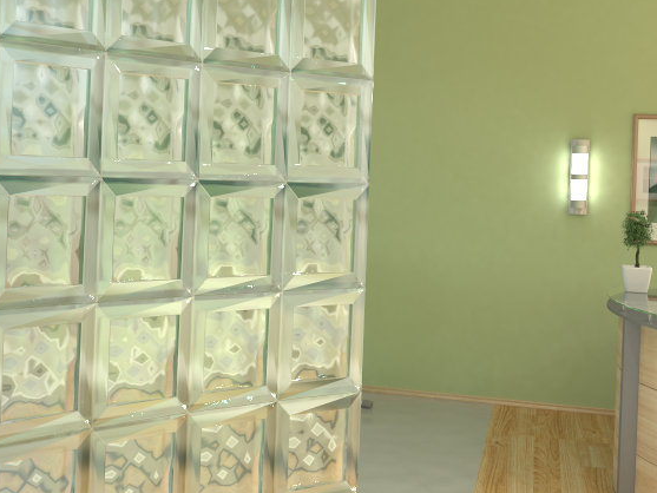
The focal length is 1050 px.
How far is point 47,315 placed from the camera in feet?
5.20

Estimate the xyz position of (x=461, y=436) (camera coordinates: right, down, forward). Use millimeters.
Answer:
(911, 1309, 7480)

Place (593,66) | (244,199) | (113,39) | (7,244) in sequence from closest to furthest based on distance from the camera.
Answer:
1. (7,244)
2. (113,39)
3. (244,199)
4. (593,66)

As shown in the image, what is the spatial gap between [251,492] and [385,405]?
6.48m

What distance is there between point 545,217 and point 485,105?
1001mm

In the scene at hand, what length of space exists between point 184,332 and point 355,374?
0.41m

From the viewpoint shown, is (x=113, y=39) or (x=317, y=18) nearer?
(x=113, y=39)

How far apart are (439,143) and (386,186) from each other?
56 cm

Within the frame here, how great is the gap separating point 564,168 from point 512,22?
1217mm

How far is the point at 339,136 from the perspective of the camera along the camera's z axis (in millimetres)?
1979

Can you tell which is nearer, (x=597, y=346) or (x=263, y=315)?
(x=263, y=315)

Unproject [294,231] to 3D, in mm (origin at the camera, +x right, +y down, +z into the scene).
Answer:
(-63, -27, 1927)

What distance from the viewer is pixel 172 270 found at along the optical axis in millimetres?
1761

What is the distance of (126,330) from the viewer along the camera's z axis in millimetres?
1705

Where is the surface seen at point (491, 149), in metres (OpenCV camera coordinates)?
(1.29, -0.78, 8.46)

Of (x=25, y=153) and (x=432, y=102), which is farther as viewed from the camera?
(x=432, y=102)

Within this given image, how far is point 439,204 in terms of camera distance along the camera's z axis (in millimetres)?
8572

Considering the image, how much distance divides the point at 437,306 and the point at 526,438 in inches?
57.2

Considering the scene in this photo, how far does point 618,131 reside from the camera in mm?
8267

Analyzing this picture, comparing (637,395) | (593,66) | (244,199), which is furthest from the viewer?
(593,66)

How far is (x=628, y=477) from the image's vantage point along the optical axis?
600 centimetres

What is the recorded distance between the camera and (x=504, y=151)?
8.45 m

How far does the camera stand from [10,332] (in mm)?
1544
